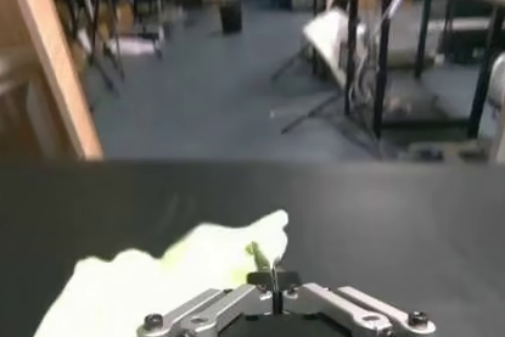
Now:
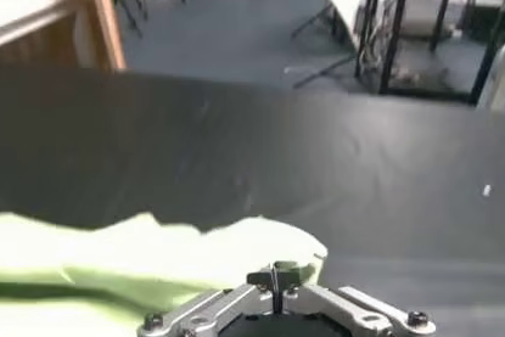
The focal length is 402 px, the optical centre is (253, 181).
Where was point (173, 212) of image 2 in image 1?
out of view
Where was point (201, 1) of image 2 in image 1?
[177, 55]
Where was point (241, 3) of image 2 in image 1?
[217, 52]
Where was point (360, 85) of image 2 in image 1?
[352, 123]
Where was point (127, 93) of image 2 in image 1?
[53, 198]
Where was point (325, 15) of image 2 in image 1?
[304, 54]
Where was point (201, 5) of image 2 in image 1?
[177, 59]
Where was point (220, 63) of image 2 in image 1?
[202, 115]
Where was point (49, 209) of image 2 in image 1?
out of view
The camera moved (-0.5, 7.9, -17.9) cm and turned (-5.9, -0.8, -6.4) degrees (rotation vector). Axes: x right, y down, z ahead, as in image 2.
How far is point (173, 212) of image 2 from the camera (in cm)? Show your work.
In image 1: out of view, so can't triangulate
Estimated depth ~ 36.0 cm
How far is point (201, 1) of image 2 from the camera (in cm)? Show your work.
In image 1: (177, 55)
Lens distortion: small
With the camera's turn undone = (177, 55) rotated by (5.9, 0.8, 6.4) degrees = (197, 0)
Shift in x = 197 - 201 = -4 px, too small to triangulate
Estimated depth ~ 413.5 cm
